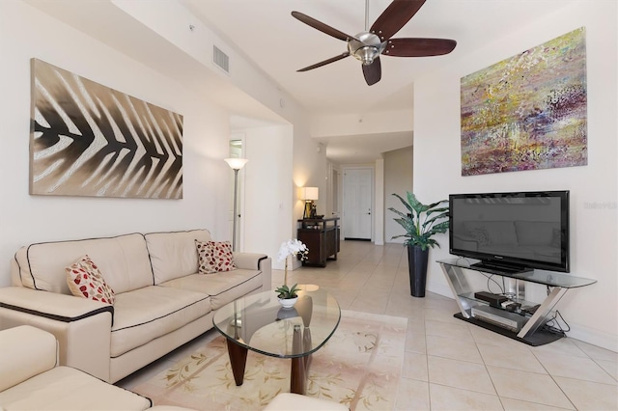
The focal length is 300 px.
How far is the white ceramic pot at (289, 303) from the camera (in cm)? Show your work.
Opposite edges: (278, 299), (298, 298)
Real size ≈ 14.0 cm
Apparent size = √((298 − 278)² + (299 − 298)²) = 20 px
Distance = focal length × real size / apparent size = 300 × 14.0 / 20 = 210.0 cm
